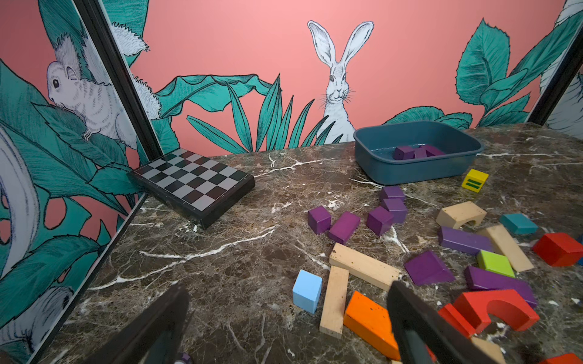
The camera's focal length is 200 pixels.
Query: From the camera's view, which way should the gripper move to reach the orange block at <367, 320>: left or right?
Result: right
Query: After exchanging the positions of the purple cube at <318, 215> and the orange block at <367, 320>, would the camera see the orange block at <367, 320> as the more distant of the two?
Result: yes
Query: If you slide a sheet of paper up over the printed photo from its bottom edge, which of the light blue cube at <308, 282> or the purple cube at <318, 215> gets hidden first?
Result: the light blue cube
